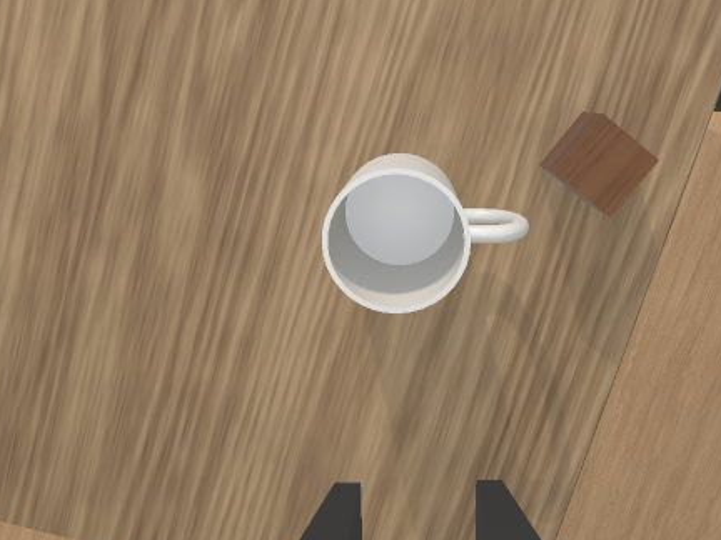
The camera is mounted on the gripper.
Prompt: Which way and how far, horizontally and vertically, to line the fingers up with the cube?
Response: 107mm to the right, 33mm up.

Prompt: Estimate how far the mug sits to the left or right of the gripper tips.
Response: 6mm to the left.

Prompt: Is the spot at (100, 465) less than 300mm away from the gripper tips or not?
Response: No.

Prompt: Please tell me the depth of the cube as seen from the camera.
Response: Roughly 354mm.

